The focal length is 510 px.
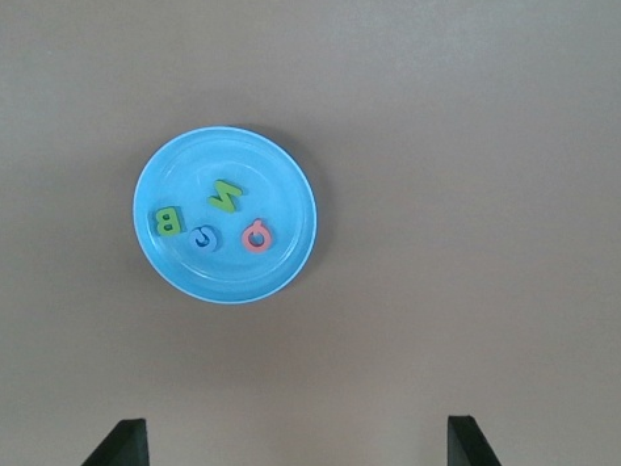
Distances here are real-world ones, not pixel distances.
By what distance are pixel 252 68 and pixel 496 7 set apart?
0.830 ft

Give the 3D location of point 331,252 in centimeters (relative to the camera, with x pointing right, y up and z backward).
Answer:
(2.4, -2.3, -58.3)

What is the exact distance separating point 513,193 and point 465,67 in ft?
0.479

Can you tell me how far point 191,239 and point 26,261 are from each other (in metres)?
0.205

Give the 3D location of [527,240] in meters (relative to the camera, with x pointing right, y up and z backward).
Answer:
(0.245, -0.009, -0.564)

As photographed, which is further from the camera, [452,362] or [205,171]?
[452,362]

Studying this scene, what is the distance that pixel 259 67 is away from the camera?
0.530 meters

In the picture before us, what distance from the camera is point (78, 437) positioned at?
0.684 meters

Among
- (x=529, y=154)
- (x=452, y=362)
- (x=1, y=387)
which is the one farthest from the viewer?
(x=1, y=387)

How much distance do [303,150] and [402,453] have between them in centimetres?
41.5

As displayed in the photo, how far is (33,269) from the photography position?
2.012 ft

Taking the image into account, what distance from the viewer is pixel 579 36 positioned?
0.500 m

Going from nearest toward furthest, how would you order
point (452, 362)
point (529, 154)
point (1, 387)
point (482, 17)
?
point (482, 17), point (529, 154), point (452, 362), point (1, 387)

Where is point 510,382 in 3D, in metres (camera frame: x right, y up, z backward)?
(0.249, -0.187, -0.618)

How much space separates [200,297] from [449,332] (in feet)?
0.975

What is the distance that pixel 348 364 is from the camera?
0.624 meters

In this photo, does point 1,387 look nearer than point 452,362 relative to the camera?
No

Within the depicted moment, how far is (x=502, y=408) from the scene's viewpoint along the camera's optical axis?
630mm

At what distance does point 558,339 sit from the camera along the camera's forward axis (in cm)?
59.7

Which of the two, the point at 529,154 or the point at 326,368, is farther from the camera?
the point at 326,368

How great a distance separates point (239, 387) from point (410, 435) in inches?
9.02

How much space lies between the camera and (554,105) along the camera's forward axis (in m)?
0.521

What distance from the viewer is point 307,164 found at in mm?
557
